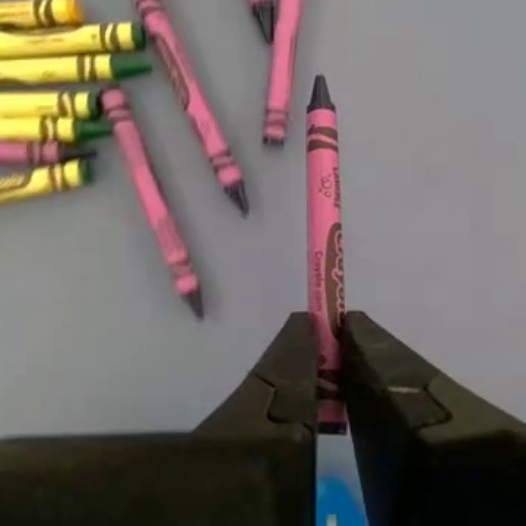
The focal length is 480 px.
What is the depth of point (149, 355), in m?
0.188
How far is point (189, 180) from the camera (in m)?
0.182
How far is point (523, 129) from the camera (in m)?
0.184
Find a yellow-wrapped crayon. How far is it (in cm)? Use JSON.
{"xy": [51, 180], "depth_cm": 17.4}
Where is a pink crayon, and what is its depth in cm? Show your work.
Location: (116, 104)
Edge pixels: (110, 89), (201, 317)
Apparent span = sqrt((201 - 110)**2 + (317 - 89)**2) = 245 px
True span ~ 9.0 cm
Distance = focal length * true span / apparent span = 480 * 9.0 / 245 = 17.6 cm
